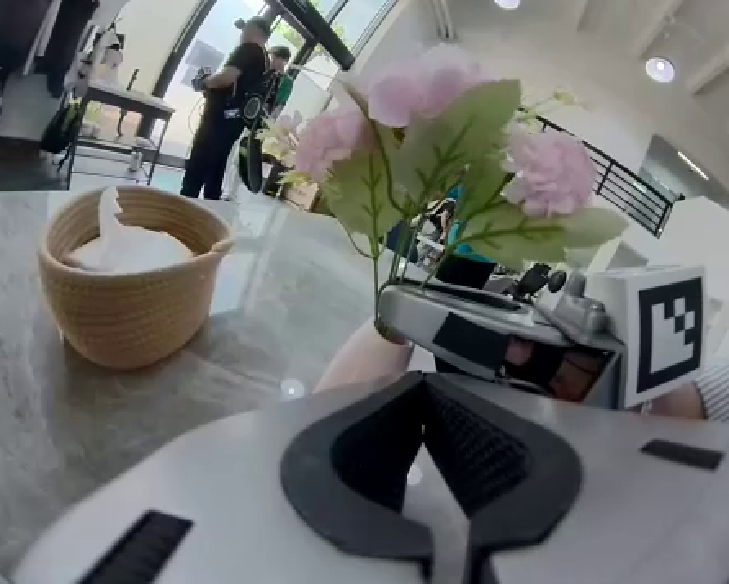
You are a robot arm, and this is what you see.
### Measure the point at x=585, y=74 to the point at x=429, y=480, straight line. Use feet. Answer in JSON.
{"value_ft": 22.1}

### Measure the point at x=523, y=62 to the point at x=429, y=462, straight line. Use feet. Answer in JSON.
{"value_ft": 21.5}

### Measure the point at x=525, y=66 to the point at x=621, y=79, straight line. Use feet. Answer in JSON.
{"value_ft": 7.3}

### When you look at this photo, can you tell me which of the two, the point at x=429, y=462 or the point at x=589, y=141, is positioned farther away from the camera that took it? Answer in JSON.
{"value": "point at x=589, y=141"}

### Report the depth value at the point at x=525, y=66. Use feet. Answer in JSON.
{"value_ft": 10.2}

